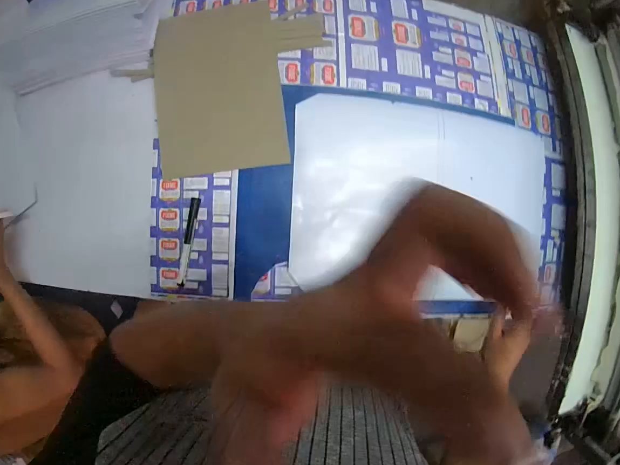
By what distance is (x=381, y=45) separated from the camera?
0.502 metres

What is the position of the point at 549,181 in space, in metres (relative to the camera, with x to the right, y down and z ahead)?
(0.483, -0.105, 0.530)

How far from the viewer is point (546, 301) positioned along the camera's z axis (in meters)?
0.543

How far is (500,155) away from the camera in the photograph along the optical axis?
0.514 metres

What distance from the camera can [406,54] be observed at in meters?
0.504

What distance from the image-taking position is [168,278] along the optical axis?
0.504m

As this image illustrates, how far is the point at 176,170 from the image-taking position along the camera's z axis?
0.497 m

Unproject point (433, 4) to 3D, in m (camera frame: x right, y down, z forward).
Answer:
(0.259, -0.436, 0.501)

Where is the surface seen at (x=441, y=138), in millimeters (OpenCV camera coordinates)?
(221, -155, 506)

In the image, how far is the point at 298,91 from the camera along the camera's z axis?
0.498m

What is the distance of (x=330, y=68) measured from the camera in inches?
19.68

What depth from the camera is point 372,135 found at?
50.2 cm
